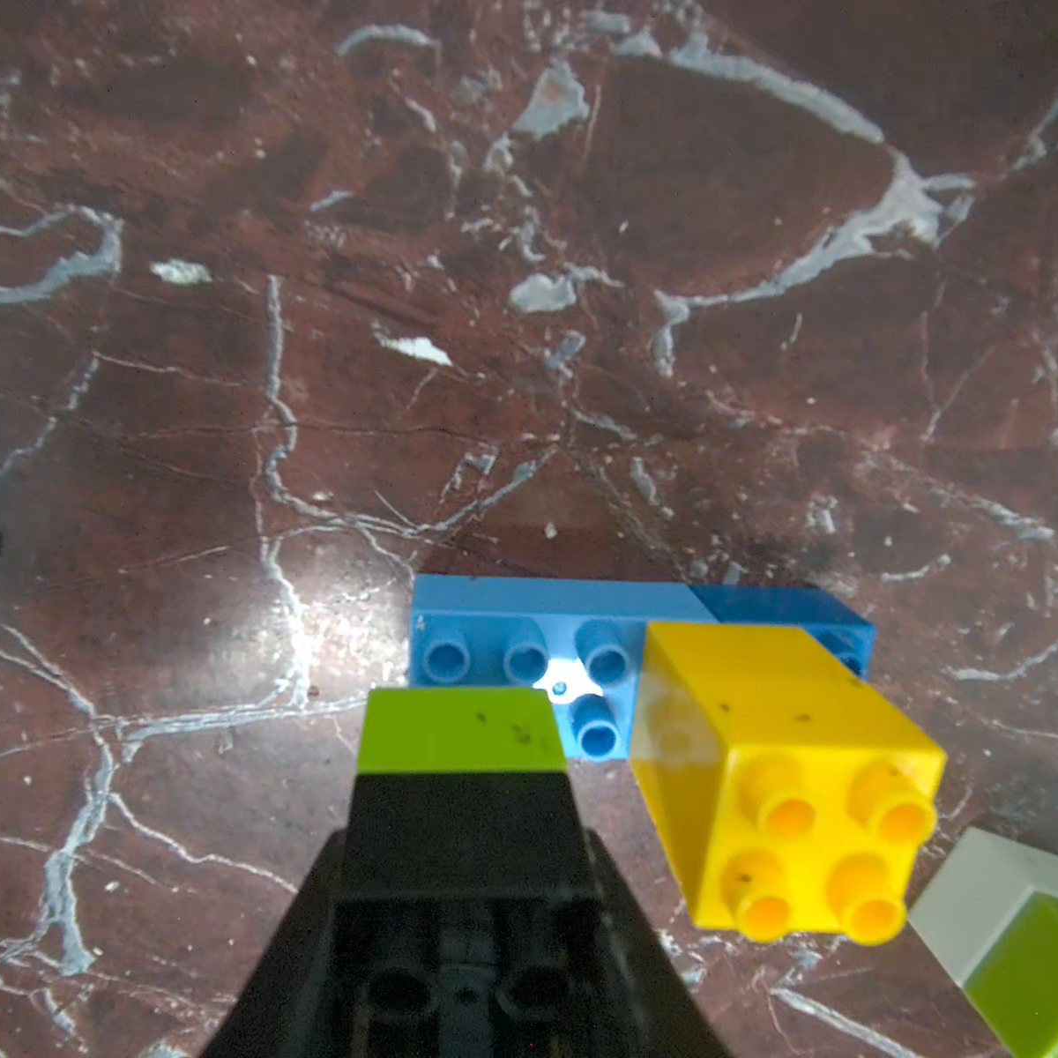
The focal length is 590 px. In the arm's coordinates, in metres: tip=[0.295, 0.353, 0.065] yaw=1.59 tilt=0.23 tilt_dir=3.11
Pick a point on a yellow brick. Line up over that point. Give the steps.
Yellow brick: pixel (787, 773)
Going straight down, the gripper lands at: (465, 859)
Gap right in the image ~ 0.046 m
Gap up in the image ~ 0.019 m
Image right, in the arm's axes = (cos(yaw), sin(yaw)) = (cos(1.59), sin(1.59)) = (-0.019, 1.000)
Image up, in the arm's axes = (-sin(yaw), cos(yaw)) = (-1.000, -0.019)
Move = gap right * image right + gap up * image up = 0.046 * (-0.019, 1.000) + 0.019 * (-1.000, -0.019) = (-0.020, 0.046) m
Goal = tip + move = (0.295, 0.353) + (-0.020, 0.046) = (0.275, 0.399) m
Distance to move = sqrt((-0.020)**2 + 0.046**2) = 0.050 m
Lined up before moving (within 0.02 m)? 0.050 >= 0.02, so no
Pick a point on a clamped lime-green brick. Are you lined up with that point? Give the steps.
Clamped lime-green brick: pixel (429, 729)
Going straight down, the gripper lands at: (465, 859)
Gap right in the image ~ -0.006 m
Gap up in the image ~ 0.019 m
Image right, in the arm's axes = (cos(yaw), sin(yaw)) = (cos(1.59), sin(1.59)) = (-0.019, 1.000)
Image up, in the arm's axes = (-sin(yaw), cos(yaw)) = (-1.000, -0.019)
Move = gap right * image right + gap up * image up = -0.006 * (-0.019, 1.000) + 0.019 * (-1.000, -0.019) = (-0.019, -0.006) m
Goal = tip + move = (0.295, 0.353) + (-0.019, -0.006) = (0.276, 0.347) m
Distance to move = sqrt((-0.019)**2 + (-0.006)**2) = 0.01992 m
Lined up (within 0.02 m)? 0.01992 < 0.02, so yes
